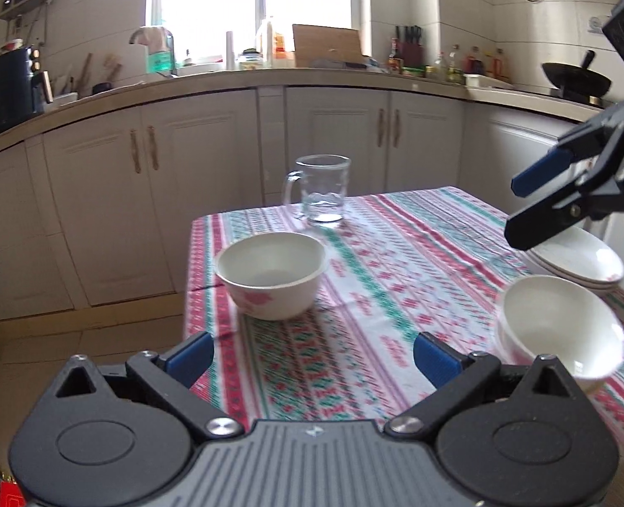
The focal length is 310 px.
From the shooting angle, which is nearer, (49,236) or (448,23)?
(49,236)

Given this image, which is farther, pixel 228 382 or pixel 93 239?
pixel 93 239

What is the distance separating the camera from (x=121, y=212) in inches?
35.18

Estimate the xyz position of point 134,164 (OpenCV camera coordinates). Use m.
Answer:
(-0.555, -0.282, 0.843)

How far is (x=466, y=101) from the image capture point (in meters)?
1.055

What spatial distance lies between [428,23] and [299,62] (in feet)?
2.299

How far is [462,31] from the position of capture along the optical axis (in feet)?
3.736

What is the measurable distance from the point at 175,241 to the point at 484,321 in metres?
0.973

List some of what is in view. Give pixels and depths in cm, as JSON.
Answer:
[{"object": "single bowl", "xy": [272, 272], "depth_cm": 33.6}]

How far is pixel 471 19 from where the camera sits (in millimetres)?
1120

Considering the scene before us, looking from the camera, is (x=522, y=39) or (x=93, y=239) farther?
(x=522, y=39)

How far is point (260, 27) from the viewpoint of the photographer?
1163 millimetres

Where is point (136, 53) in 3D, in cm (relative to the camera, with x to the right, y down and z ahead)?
(-77.2, -88.7, 100.9)

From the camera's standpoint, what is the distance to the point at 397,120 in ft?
3.403

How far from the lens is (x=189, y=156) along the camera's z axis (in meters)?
0.895

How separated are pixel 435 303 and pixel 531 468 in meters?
0.285

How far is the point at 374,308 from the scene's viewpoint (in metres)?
0.304

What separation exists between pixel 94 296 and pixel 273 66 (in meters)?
1.209
